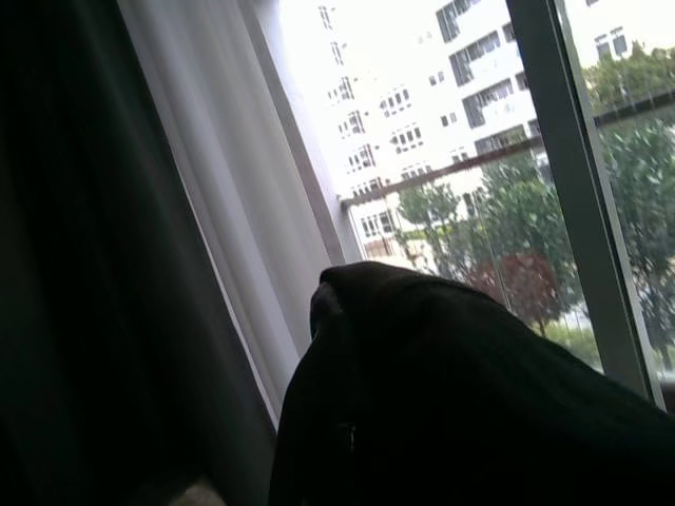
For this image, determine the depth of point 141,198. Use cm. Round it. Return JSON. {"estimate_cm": 80}
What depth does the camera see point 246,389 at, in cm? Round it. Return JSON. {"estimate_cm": 92}
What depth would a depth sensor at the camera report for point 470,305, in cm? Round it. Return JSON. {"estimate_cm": 9}
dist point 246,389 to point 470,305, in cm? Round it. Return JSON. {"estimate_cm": 91}
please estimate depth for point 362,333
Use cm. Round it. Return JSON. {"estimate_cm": 9}
